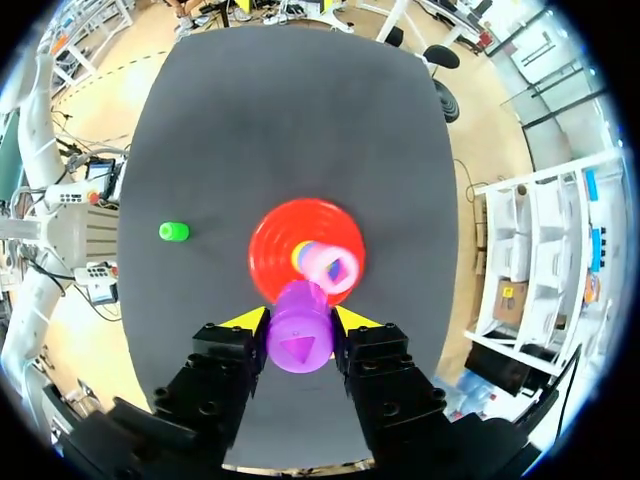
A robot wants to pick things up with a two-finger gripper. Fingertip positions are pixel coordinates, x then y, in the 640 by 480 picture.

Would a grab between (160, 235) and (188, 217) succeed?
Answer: Yes

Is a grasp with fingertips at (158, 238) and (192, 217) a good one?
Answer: Yes

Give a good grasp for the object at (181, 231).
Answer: [[175, 246], [178, 215]]

